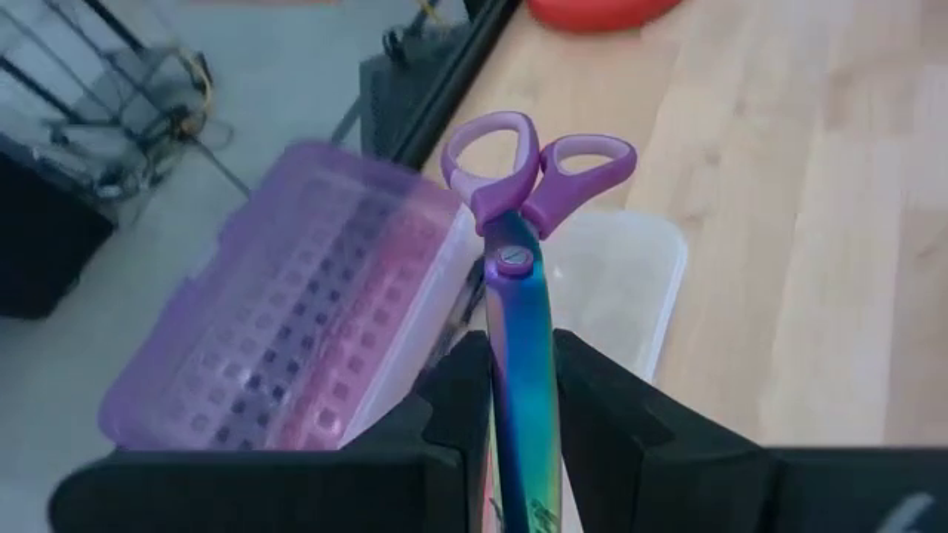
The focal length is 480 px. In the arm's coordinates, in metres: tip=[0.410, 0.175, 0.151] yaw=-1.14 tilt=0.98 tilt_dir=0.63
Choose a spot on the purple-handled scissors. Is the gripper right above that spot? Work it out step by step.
Purple-handled scissors: pixel (522, 267)
Where the gripper would land: (522, 353)
Gap right in the picture ≈ 0.002 m
Gap up in the picture ≈ 0.020 m
Picture right, in the arm's axes = (cos(yaw), sin(yaw)) = (cos(-1.14), sin(-1.14)) = (0.418, -0.909)
Picture up, in the arm's axes = (-sin(yaw), cos(yaw)) = (0.909, 0.418)
Move = gap right × picture right + gap up × picture up = 0.002 × (0.418, -0.909) + 0.020 × (0.909, 0.418) = (0.019, 0.007) m
Goal = tip + move = (0.410, 0.175) + (0.019, 0.007) = (0.429, 0.182) m
Length of the move = √(0.019² + 0.007²) = 0.02025 m
Lined up (within 0.02 m)? 0.02025 ≥ 0.02, so no
